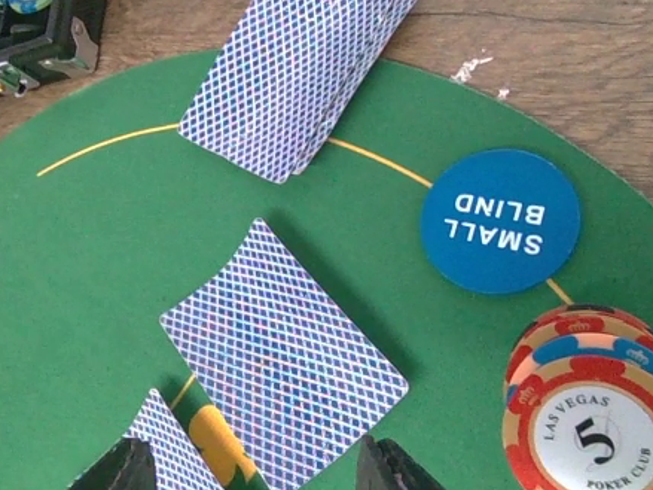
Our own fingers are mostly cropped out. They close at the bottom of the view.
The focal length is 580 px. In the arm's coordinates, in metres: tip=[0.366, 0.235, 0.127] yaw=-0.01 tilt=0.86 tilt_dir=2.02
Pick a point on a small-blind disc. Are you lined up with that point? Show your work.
Small-blind disc: at (499, 222)
Going straight down, the gripper lands at: (409, 464)
Gap right in the image ~ 0.036 m
Gap up in the image ~ 0.074 m
Image right, in the arm's axes = (cos(yaw), sin(yaw)) = (cos(-0.01), sin(-0.01)) = (1.000, -0.010)
Image up, in the arm's axes = (-sin(yaw), cos(yaw)) = (0.010, 1.000)
Move = gap right * image right + gap up * image up = 0.036 * (1.000, -0.010) + 0.074 * (0.010, 1.000) = (0.037, 0.074) m
New position = tip + move = (0.366, 0.235) + (0.037, 0.074) = (0.403, 0.309) m
Distance to move = sqrt(0.037**2 + 0.074**2) = 0.083 m
Lined up (within 0.02 m)? 0.083 >= 0.02, so no
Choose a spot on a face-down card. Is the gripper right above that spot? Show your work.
Face-down card: at (280, 370)
Going straight down, the gripper lands at: (409, 464)
Gap right in the image ~ -0.042 m
Gap up in the image ~ 0.032 m
Image right, in the arm's axes = (cos(yaw), sin(yaw)) = (cos(-0.01), sin(-0.01)) = (1.000, -0.010)
Image up, in the arm's axes = (-sin(yaw), cos(yaw)) = (0.010, 1.000)
Move = gap right * image right + gap up * image up = -0.042 * (1.000, -0.010) + 0.032 * (0.010, 1.000) = (-0.042, 0.032) m
New position = tip + move = (0.366, 0.235) + (-0.042, 0.032) = (0.324, 0.267) m
Distance to move = sqrt((-0.042)**2 + 0.032**2) = 0.053 m
Lined up (within 0.02 m)? 0.053 >= 0.02, so no
